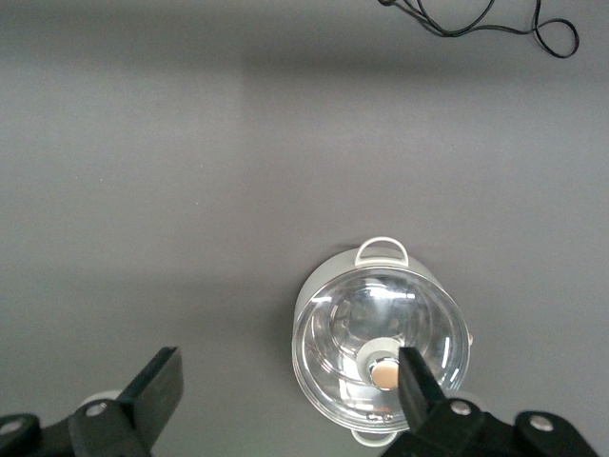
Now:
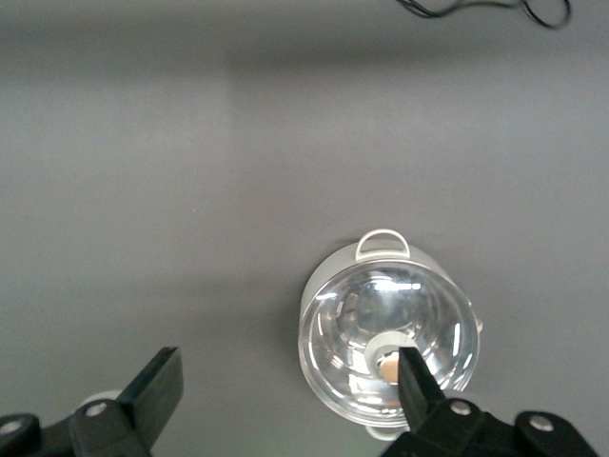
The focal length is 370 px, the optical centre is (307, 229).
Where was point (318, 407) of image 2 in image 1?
[306, 409]
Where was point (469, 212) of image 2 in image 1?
[467, 228]
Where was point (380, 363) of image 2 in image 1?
[372, 368]
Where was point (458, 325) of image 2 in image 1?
[448, 337]
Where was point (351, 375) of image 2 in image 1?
[341, 380]
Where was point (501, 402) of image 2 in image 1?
hidden
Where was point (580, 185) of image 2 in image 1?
[576, 210]
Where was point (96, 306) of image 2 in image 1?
[89, 291]
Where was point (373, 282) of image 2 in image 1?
[368, 289]
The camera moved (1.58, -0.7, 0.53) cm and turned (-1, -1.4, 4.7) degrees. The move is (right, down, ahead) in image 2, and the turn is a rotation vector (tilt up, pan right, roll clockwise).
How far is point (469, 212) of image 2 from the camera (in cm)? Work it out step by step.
Match in image 1: (467, 228)
Lens distortion: small
With the camera's turn undone = (467, 228) rotated by (1, 1.4, -4.7) degrees = (477, 208)
Shift in x = 477 - 469 = 8 px, too small to triangulate
Depth: about 59.1 cm
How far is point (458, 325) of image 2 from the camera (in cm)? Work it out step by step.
Match in image 1: (448, 337)
Lens distortion: small
With the camera's turn undone = (448, 337) rotated by (1, 1.4, -4.7) degrees = (466, 319)
Shift in x = 466 - 458 = 8 px, too small to triangulate
Depth: about 52.6 cm
